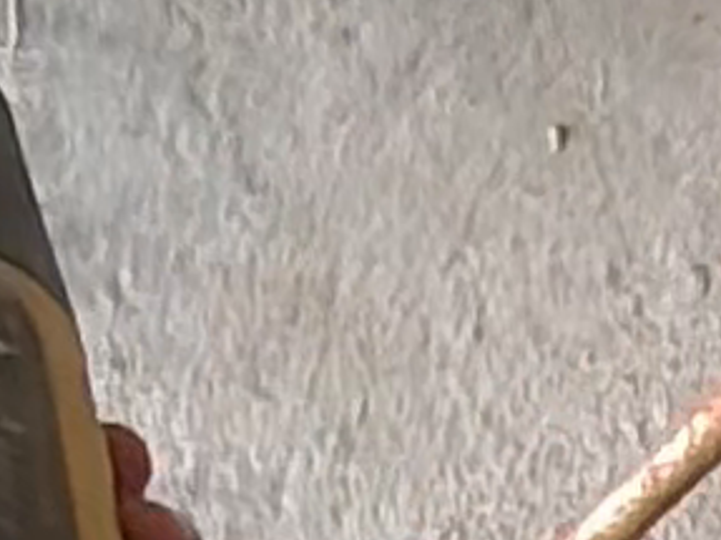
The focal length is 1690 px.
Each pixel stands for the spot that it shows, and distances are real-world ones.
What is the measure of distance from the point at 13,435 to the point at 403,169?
252 mm

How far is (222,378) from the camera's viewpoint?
1.678 feet

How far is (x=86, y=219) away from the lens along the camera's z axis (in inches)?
20.27

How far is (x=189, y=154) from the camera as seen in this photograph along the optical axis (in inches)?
19.97

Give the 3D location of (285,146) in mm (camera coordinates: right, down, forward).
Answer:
(-22, -36, 500)

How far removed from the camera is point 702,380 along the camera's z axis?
1.563ft

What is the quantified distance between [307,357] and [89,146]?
9.0cm

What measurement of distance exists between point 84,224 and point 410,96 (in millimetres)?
106

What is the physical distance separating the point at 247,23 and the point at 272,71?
0.02m

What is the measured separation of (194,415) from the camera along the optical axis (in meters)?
0.52

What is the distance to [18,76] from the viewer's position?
0.52 m

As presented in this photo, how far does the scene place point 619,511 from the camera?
0.18m

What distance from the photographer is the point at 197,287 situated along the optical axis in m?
0.51

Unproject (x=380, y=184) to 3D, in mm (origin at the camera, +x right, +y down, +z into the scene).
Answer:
(6, -25, 492)

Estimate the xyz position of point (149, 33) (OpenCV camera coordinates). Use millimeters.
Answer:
(-61, -69, 506)

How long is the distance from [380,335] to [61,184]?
0.10 m

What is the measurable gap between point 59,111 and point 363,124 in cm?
9.2

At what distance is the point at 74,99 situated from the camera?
513 millimetres
